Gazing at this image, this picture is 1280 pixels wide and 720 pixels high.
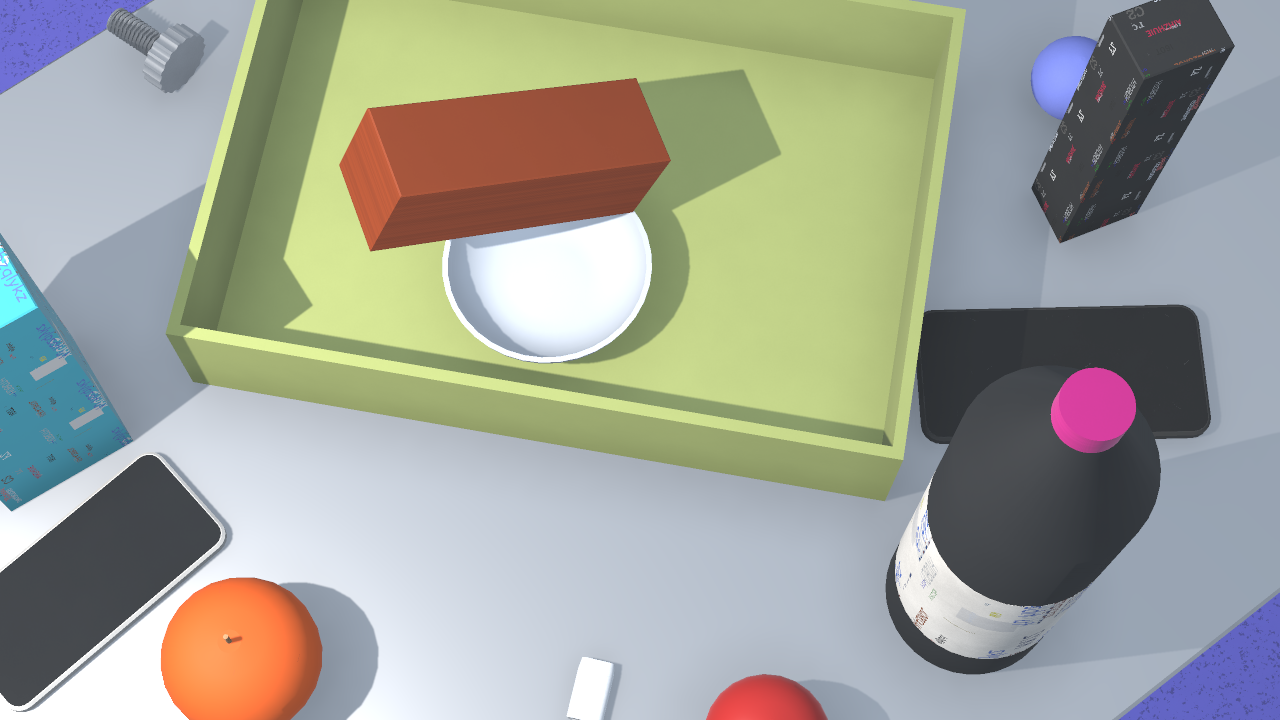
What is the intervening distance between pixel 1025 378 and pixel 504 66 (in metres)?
0.44

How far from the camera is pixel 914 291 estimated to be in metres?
1.08

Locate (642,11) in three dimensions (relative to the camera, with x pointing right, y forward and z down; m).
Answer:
(0.001, 1.188, -0.198)

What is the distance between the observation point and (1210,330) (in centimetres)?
115.5

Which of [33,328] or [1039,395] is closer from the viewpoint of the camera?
[1039,395]

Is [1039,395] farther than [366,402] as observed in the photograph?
No

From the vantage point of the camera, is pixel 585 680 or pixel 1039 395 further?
pixel 585 680

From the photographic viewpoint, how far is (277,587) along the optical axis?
3.434 ft

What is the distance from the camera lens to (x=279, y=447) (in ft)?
3.69

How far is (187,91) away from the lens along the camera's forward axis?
3.927 ft

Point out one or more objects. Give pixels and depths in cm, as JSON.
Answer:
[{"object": "bolt", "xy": [160, 49], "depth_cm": 116.4}, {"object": "bottle", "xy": [1022, 515], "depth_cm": 85.8}]

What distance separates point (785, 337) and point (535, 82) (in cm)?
20.9

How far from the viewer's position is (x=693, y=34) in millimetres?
1203

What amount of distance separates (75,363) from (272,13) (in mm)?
249

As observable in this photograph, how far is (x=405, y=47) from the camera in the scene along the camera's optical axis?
1.21 metres

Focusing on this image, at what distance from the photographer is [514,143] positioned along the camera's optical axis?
1.06 metres

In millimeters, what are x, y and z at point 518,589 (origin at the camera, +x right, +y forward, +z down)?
(-64, 1101, 121)

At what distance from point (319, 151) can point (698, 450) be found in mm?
283
